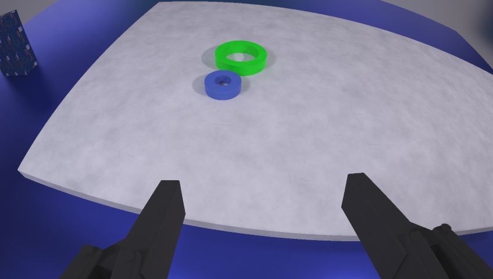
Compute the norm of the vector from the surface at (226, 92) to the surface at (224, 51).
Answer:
0.139 meters
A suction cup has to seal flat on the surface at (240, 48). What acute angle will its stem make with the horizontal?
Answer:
0°
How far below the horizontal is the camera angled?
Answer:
51°
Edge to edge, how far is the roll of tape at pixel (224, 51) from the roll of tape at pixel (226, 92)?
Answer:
0.012 meters
